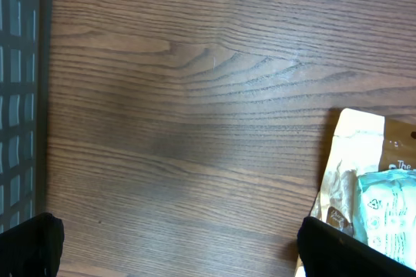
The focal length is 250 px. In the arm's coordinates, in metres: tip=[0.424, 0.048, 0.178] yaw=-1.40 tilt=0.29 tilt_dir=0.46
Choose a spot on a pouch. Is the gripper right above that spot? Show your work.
Pouch: pixel (361, 165)
Going straight down, the gripper lands at: (190, 140)
Offset right in the image ≈ 0.163 m
Offset up in the image ≈ -0.013 m
Image right, in the arm's axes = (cos(yaw), sin(yaw)) = (cos(-1.40), sin(-1.40)) = (0.170, -0.985)
Image up, in the arm's axes = (-sin(yaw), cos(yaw)) = (0.985, 0.170)
Move = offset right · image right + offset up · image up = 0.163 · (0.170, -0.985) + (-0.013) · (0.985, 0.170) = (0.015, -0.163) m
New position = tip + move = (0.424, 0.048) + (0.015, -0.163) = (0.439, -0.115) m
Length of the move = √(0.015² + (-0.163)²) = 0.164 m
Lined up (within 0.02 m)? 0.164 ≥ 0.02, so no
